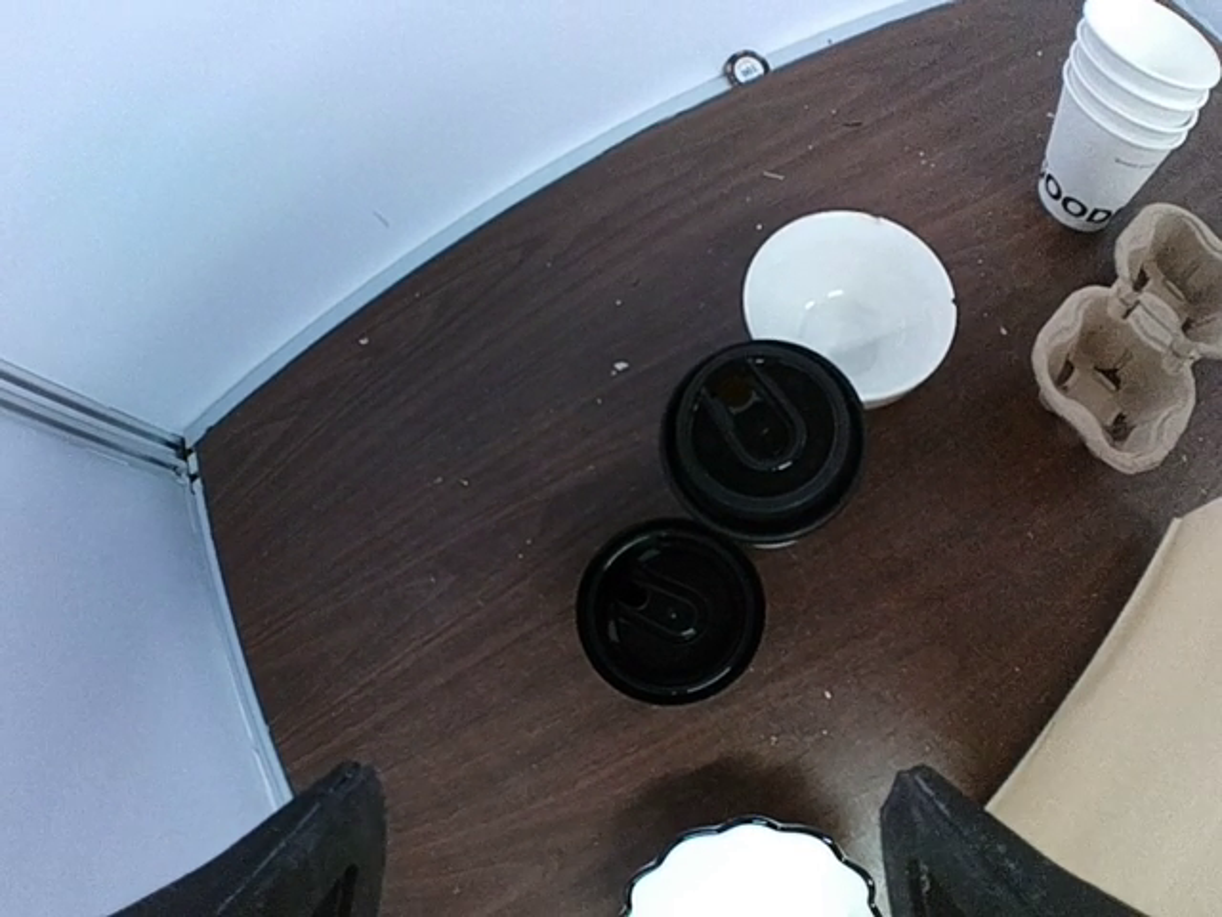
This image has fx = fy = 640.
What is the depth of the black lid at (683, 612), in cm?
30.4
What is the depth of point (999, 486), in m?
0.336
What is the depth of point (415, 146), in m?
0.415
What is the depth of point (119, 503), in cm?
43.4
